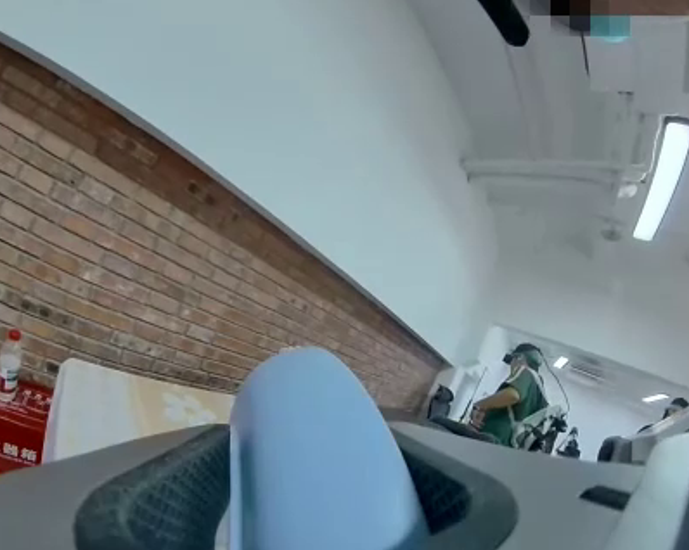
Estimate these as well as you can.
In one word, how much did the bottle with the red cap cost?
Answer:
Unknown; a photo can't show what it cost.
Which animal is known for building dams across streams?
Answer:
Beavers are known for building dams across streams.
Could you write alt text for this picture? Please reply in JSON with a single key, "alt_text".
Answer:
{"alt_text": "Tilted wrist-camera view of a light blue object between dark gripper pads, with a brick and white wall behind and a person in green in the background."}
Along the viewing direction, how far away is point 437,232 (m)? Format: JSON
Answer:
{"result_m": 2.04}
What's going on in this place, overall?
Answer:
This is a tilted, low view of an indoor room with white walls, a brick section and bright ceiling lights. A smooth light blue object with a rounded top stands up close between two dark textured pads. Farther back on the right, someone in a green top and dark headgear is near some equipment.
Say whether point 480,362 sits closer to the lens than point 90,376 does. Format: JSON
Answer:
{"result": false}
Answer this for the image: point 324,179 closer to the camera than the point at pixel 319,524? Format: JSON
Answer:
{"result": false}
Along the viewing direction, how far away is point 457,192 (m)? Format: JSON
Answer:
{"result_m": 2.22}
